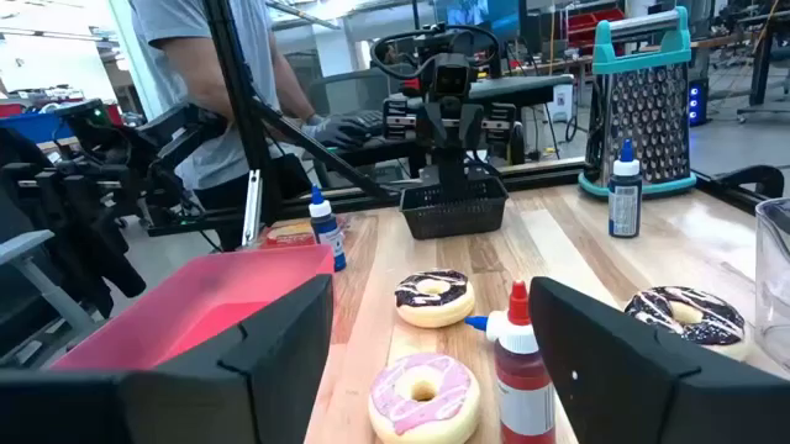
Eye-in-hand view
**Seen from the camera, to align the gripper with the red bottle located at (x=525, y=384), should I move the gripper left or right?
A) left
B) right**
B)

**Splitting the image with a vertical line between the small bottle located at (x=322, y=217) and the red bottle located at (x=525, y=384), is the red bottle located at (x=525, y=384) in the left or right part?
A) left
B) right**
B)

